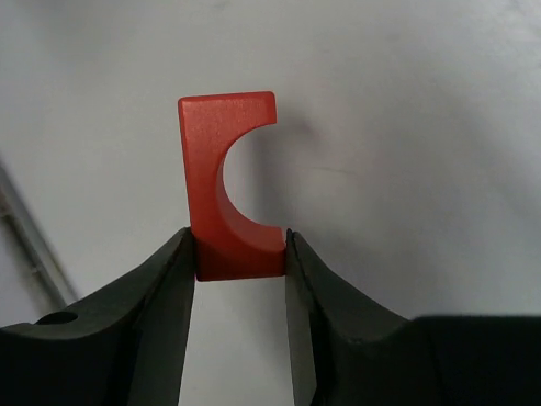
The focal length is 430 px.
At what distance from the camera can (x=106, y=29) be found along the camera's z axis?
23.1 centimetres

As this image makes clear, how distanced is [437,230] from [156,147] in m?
0.149

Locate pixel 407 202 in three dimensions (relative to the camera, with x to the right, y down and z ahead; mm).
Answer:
(58, 0, 183)

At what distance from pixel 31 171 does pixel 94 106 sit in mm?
78

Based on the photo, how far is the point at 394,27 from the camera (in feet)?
0.557

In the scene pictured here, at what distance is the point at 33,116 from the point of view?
0.272 metres

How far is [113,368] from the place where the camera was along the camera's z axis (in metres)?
0.063

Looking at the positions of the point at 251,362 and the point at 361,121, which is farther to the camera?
the point at 251,362

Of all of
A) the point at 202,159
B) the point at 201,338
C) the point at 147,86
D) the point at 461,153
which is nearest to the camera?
the point at 202,159

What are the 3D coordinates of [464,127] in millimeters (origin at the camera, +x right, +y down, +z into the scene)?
(76, -29, 167)

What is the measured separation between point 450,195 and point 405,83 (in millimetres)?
49

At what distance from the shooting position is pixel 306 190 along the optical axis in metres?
0.202

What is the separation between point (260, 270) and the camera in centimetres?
14.3

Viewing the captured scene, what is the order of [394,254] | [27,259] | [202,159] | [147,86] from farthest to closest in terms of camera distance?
[27,259] > [147,86] > [394,254] > [202,159]

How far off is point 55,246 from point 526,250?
0.275 metres

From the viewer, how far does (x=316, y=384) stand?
0.252ft

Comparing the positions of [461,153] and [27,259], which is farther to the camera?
[27,259]

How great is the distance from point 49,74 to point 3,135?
0.067 m

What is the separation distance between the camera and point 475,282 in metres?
0.179

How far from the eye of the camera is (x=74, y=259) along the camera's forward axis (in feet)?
0.934

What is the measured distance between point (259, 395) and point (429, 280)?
0.118 m

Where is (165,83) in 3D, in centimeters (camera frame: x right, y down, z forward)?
(-5.5, -6.2, 22.2)

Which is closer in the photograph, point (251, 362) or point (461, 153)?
point (461, 153)
